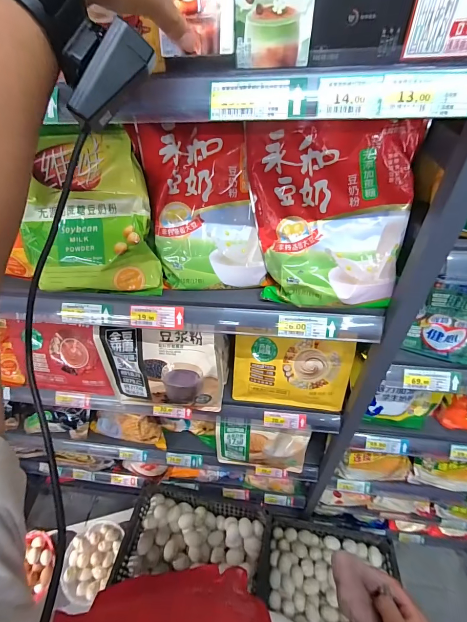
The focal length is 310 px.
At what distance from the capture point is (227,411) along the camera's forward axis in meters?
0.856

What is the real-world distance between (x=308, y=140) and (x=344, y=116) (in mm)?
163

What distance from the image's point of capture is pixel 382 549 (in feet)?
3.889

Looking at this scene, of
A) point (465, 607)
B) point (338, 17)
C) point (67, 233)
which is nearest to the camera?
point (338, 17)

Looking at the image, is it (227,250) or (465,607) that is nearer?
(227,250)

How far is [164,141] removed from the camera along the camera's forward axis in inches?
16.98

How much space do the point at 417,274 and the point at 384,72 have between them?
252mm

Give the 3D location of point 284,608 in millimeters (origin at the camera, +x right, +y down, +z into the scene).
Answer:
(159, 960, 1092)

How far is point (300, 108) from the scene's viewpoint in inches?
11.74

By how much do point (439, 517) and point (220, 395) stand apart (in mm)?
902

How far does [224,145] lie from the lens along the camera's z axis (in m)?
0.462

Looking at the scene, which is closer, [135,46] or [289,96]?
[135,46]

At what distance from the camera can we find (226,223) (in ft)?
1.645

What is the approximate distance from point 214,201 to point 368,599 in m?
0.588

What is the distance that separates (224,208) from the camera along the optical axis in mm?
494

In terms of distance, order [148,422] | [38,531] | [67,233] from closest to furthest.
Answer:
1. [67,233]
2. [148,422]
3. [38,531]

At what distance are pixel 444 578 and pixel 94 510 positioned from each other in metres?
1.384

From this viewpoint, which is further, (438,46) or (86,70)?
(438,46)

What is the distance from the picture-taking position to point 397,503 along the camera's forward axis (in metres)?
1.109

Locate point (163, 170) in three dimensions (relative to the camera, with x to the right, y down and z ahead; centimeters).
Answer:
(-10.8, -21.4, 45.7)

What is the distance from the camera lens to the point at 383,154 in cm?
44.4

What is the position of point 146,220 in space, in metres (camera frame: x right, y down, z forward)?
(-0.137, -0.142, 0.473)

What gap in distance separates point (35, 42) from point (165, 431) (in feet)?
3.260
